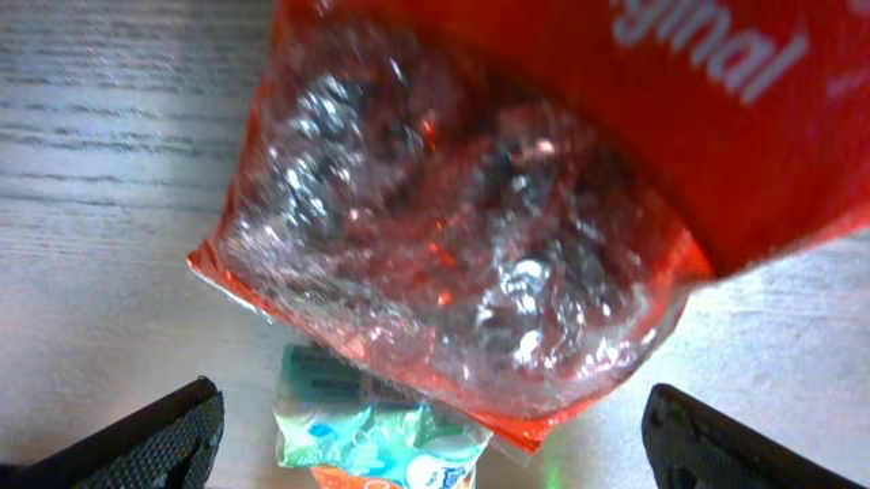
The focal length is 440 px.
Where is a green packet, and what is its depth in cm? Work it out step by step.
Pixel: (355, 428)
Endpoints: (278, 403), (488, 439)
Size in pixels = sqrt((488 - 278)**2 + (439 - 403)**2) = 213 px
Actual size ~ 6.8 cm
Depth = focal length * actual size / size in pixels = 440 * 6.8 / 213 = 14.0 cm
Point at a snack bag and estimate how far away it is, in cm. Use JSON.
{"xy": [526, 162], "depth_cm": 5.9}
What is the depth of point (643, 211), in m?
0.060
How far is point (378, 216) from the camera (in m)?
0.070
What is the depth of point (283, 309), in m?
0.092
